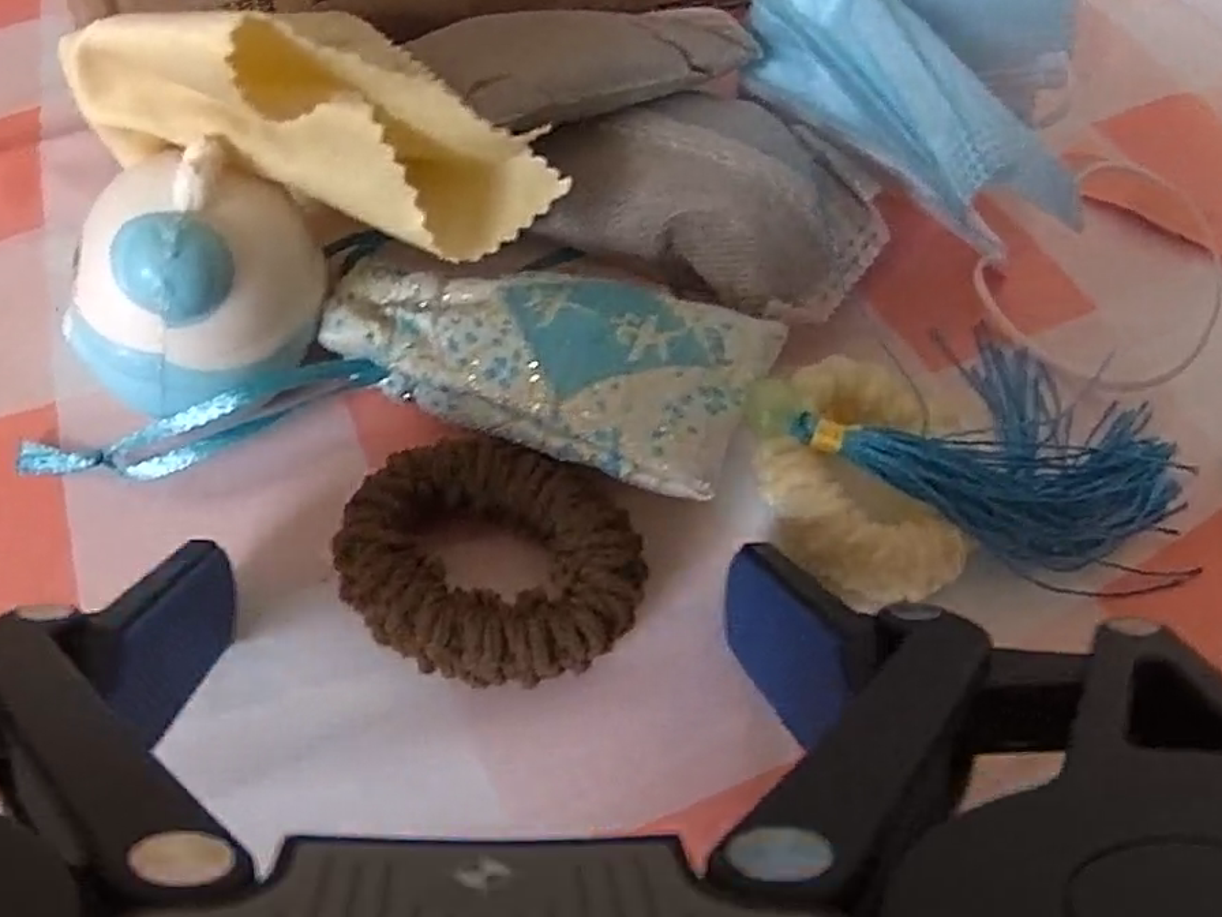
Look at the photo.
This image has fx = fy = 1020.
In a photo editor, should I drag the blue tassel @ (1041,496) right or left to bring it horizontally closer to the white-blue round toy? left
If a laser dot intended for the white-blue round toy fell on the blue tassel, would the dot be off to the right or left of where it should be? right
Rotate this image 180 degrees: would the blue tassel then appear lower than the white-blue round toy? no
